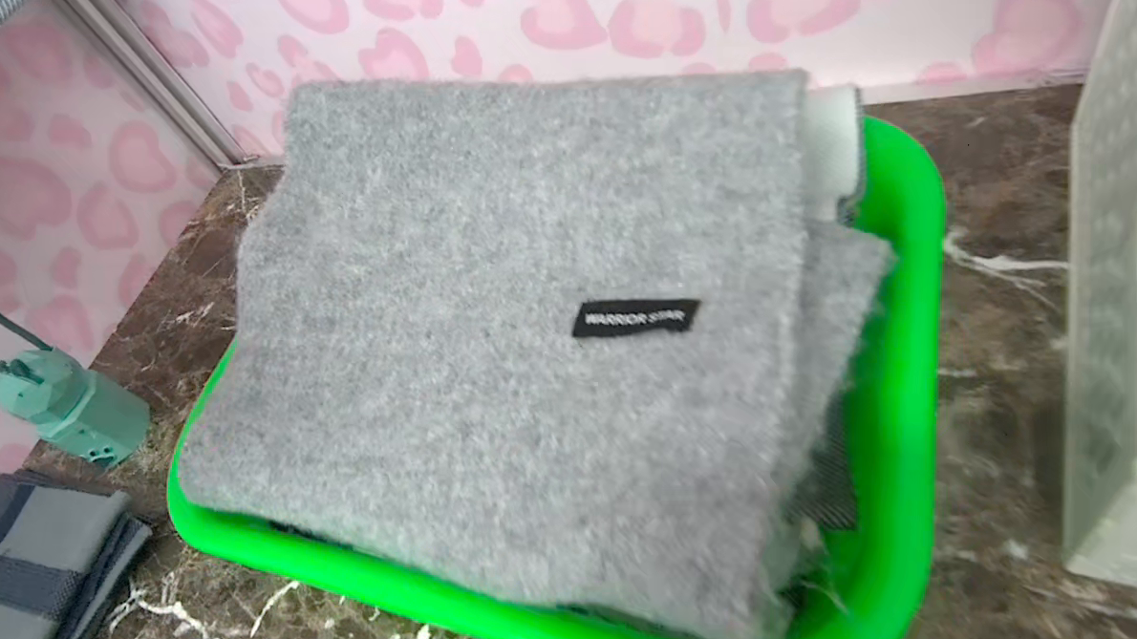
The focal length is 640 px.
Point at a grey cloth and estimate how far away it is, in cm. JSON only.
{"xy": [548, 467], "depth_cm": 23.8}
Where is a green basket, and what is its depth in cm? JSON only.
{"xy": [848, 627], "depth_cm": 20.7}
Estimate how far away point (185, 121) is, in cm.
72.4
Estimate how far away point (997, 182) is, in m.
0.383
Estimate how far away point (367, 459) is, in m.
0.284
